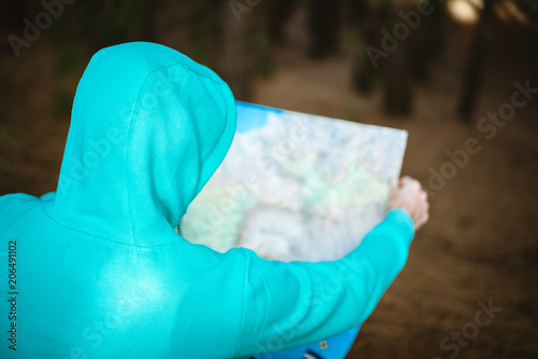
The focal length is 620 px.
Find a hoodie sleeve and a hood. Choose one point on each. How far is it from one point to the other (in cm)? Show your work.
Hoodie sleeve: pixel (321, 291), depth ≈ 120.1 cm
Hood: pixel (141, 143), depth ≈ 107.6 cm
Offset across the image ≈ 42.3 cm
Depth offset = 120.1 − 107.6 = 12.5 cm
Straight-line distance = √(offset across the image² + depth offset²) = √(42.3² + 12.5²) = 44.1 cm
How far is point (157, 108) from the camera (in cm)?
108.8
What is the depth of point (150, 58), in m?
1.10
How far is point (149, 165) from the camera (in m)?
1.09
